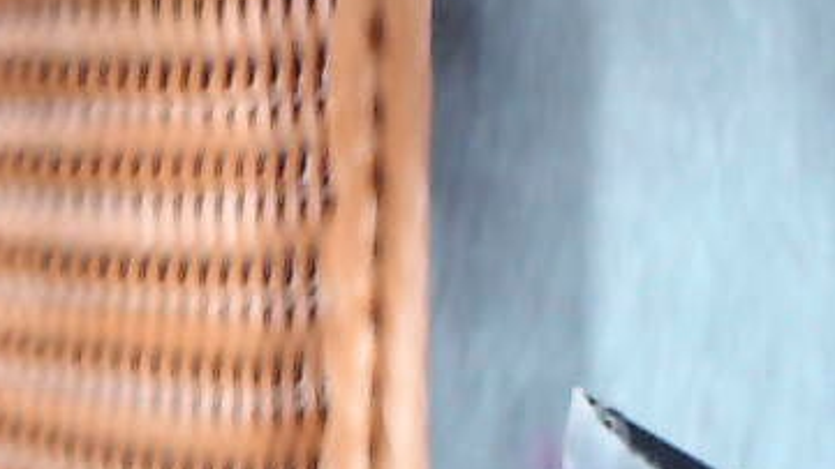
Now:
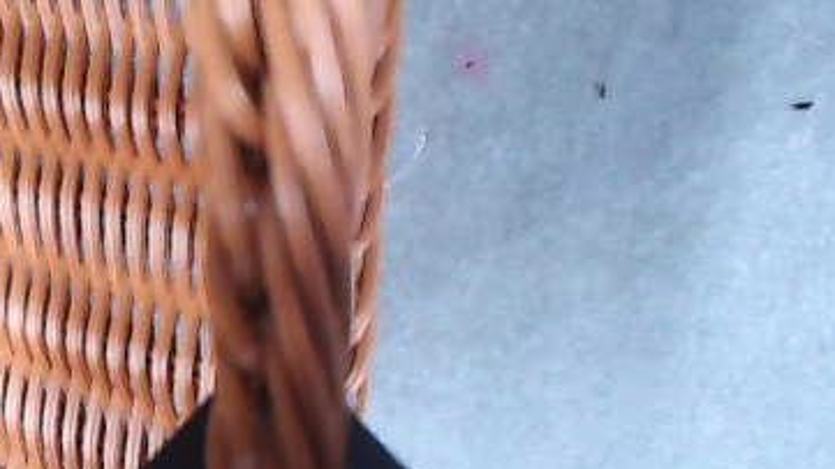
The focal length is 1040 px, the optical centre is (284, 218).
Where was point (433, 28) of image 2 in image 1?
[489, 421]
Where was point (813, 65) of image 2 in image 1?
out of view
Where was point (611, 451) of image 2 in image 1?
out of view
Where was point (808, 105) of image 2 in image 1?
out of view
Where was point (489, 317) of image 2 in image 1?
out of view
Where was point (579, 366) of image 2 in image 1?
out of view
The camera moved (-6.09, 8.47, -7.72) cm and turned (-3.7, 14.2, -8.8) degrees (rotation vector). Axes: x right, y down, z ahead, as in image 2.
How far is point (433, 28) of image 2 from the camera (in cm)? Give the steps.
Same point in image 1: (489, 421)
Lens distortion: small
Corrected for the turn = (489, 421) rotated by (3.7, -14.2, 8.8) degrees = (201, 358)
Disparity in y = 358 - 28 = 330 px
Pixels from centre = 358 - 218 = 140 px
Depth = (focal length × move down - pixels from centre × move ahead) / disparity = (1040 × 8.47 - 140 × (-7.72)) / 330 = (8808.8 - (-1080.8)) / 330 = 9889.6 / 330 = 30.0 cm
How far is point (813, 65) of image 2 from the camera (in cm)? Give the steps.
Same point in image 1: out of view, so can't triangulate
Depth ≈ 28.5 cm
